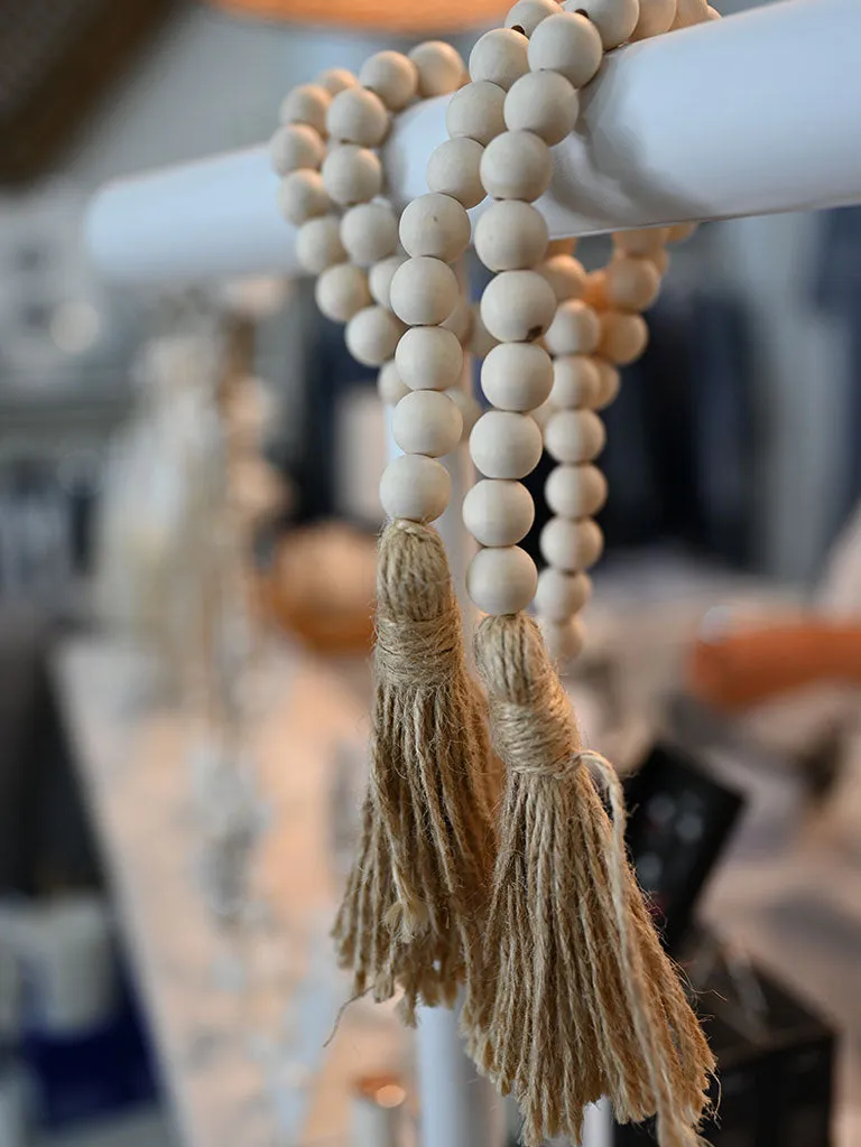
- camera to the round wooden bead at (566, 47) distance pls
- 36.5 cm.
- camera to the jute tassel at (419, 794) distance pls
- 39.1 cm.
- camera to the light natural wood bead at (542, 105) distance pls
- 36.3 cm.
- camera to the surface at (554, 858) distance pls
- 36.6 cm.
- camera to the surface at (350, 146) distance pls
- 42.5 cm.
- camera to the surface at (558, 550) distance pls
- 46.9 cm.
